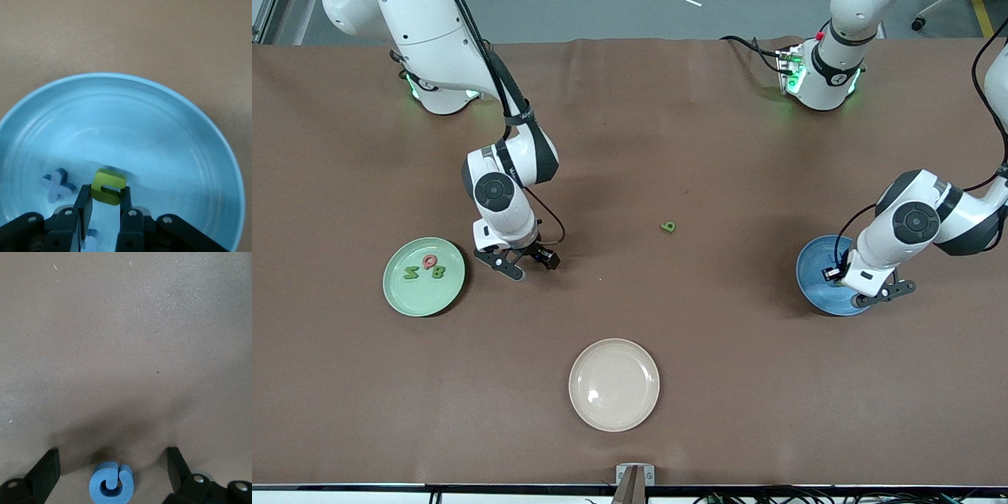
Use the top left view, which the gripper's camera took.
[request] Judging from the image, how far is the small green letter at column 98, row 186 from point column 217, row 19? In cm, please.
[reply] About 15 centimetres apart.
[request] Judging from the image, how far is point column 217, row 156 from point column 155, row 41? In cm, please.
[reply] About 10 centimetres apart.
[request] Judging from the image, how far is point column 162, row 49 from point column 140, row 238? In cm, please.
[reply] About 13 centimetres apart.
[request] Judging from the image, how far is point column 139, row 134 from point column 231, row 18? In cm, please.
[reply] About 11 centimetres apart.
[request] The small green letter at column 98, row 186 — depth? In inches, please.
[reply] It's roughly 6 inches from the lens.
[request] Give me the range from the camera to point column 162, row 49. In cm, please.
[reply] 16 centimetres from the camera.
